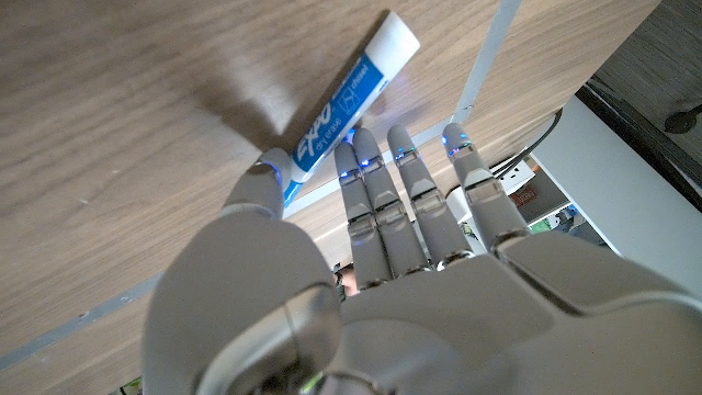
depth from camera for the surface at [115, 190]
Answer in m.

0.113

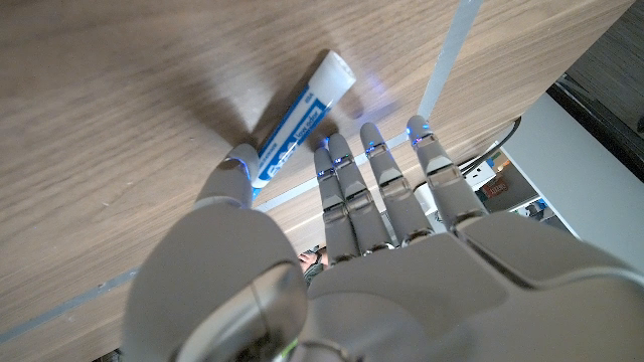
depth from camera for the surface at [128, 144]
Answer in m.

0.109

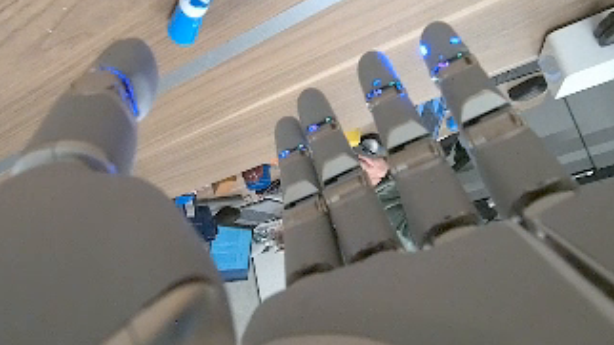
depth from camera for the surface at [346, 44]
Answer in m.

0.345

